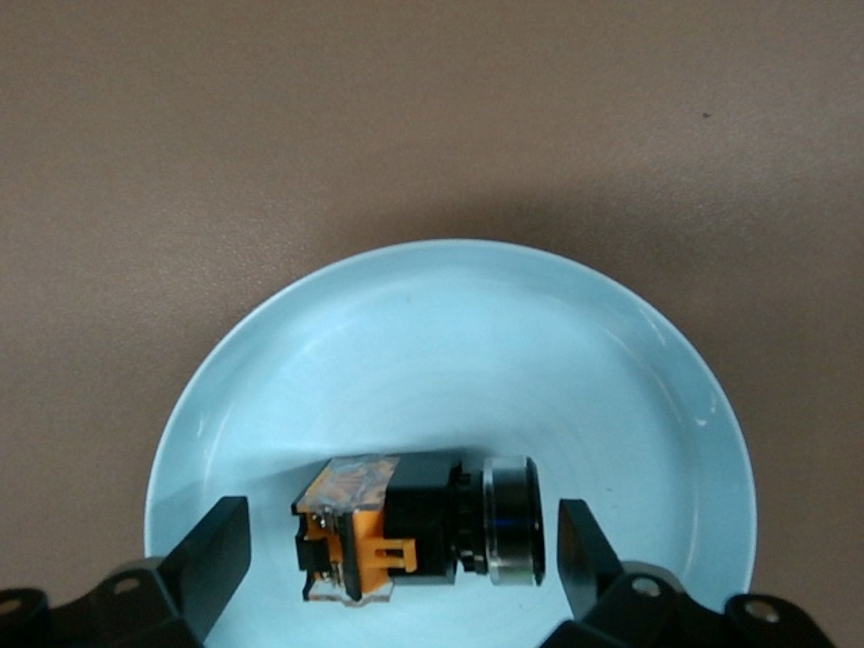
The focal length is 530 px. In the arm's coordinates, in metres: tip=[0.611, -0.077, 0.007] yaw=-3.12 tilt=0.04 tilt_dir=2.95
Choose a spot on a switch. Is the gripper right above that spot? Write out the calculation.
Switch: at (404, 528)
Going straight down, the gripper lands at: (403, 527)
Gap right in the image ≈ 0.001 m
Gap up in the image ≈ 0.013 m
Image right, in the arm's axes = (cos(yaw), sin(yaw)) = (cos(-3.12), sin(-3.12)) = (-1.000, -0.022)
Image up, in the arm's axes = (-sin(yaw), cos(yaw)) = (0.022, -1.000)
Move = gap right × image right + gap up × image up = 0.001 × (-1.000, -0.022) + 0.013 × (0.022, -1.000) = (-0.001, -0.013) m
New position = tip + move = (0.611, -0.077) + (-0.001, -0.013) = (0.610, -0.090) m
Length of the move = √((-0.001)² + (-0.013)²) = 0.013 m
Lined up (within 0.02 m)? 0.013 < 0.02, so yes
